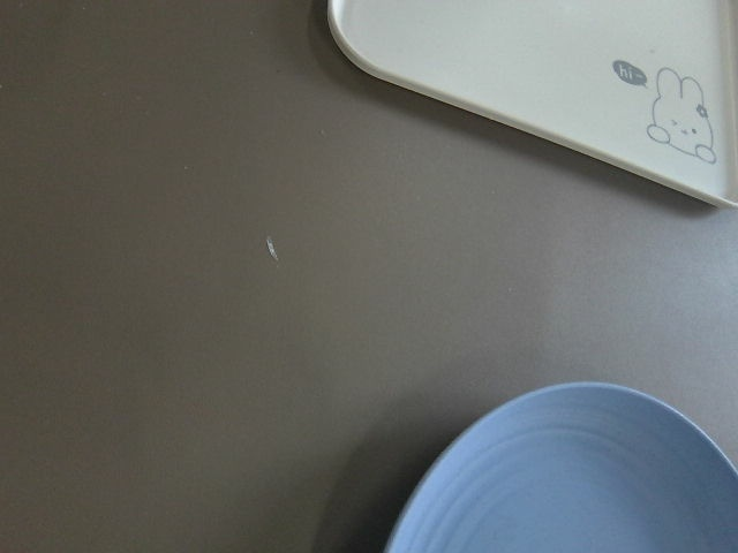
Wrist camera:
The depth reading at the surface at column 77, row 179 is 22.4cm.
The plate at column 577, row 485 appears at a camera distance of 26.5cm.
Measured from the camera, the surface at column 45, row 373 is 20.3cm away.
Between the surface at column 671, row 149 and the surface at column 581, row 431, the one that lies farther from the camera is the surface at column 671, row 149.
